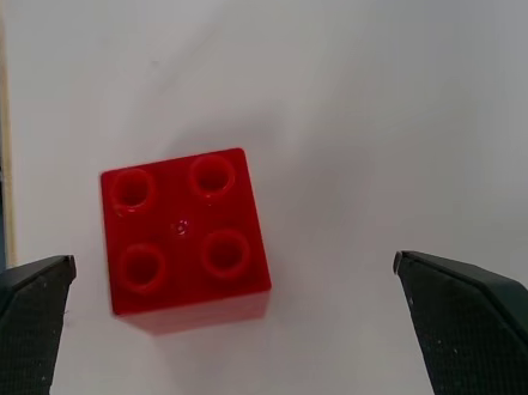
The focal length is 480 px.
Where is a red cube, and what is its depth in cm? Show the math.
Position in the image: (183, 238)
Endpoints: (108, 257), (260, 230)
Size in pixels = √((260 − 108)² + (257 − 230)²) = 154 px
Actual size ≈ 3.1 cm
Depth = focal length × actual size / size in pixels = 480 × 3.1 / 154 = 9.7 cm
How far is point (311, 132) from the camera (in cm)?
14.1
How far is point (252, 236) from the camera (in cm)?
9.5
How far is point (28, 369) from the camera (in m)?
0.076
